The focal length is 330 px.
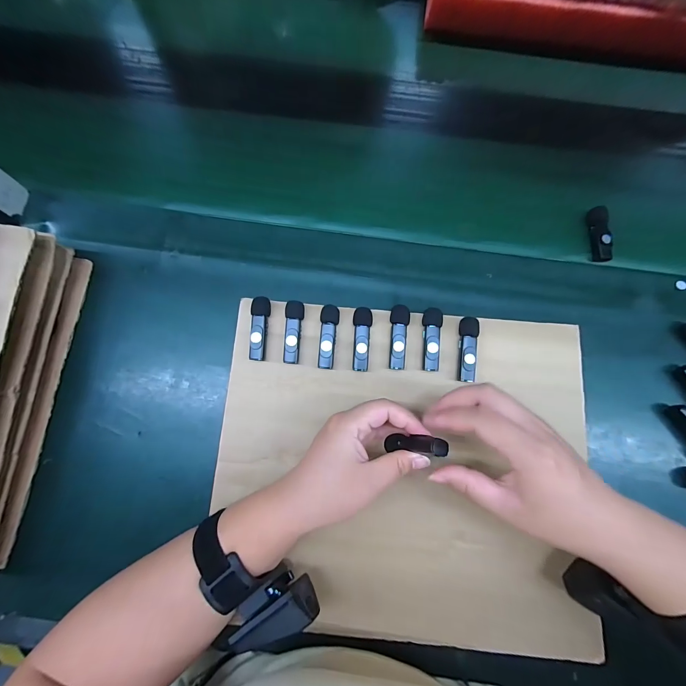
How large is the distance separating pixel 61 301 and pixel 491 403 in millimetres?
409

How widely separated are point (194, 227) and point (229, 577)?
13.18 inches

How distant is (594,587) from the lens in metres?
0.25

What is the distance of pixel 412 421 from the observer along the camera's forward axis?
0.27 m

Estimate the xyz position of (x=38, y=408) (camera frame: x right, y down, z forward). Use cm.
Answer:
(-29.5, 6.3, 30.3)

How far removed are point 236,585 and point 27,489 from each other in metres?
0.24

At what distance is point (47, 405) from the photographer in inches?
12.31

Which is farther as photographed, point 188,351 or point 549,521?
point 188,351

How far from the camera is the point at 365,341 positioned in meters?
0.33

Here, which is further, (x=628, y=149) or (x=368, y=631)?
(x=628, y=149)

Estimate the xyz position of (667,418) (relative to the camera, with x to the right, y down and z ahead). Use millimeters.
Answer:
(326, 75, 345)

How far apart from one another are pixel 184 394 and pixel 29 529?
7.29 inches

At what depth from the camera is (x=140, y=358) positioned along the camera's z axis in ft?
1.07

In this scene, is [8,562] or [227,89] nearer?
[8,562]

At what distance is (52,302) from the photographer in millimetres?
301

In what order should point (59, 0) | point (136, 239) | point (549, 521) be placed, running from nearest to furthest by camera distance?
point (549, 521), point (136, 239), point (59, 0)

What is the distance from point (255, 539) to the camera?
24.7cm

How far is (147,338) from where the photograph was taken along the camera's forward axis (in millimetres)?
328

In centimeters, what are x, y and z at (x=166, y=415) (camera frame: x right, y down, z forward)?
(-17.7, 7.2, 32.0)

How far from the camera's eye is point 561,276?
0.37 m

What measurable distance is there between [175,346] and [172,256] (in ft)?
0.33

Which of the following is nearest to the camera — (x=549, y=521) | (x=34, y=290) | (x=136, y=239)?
(x=549, y=521)

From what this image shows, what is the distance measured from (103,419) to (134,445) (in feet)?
0.14
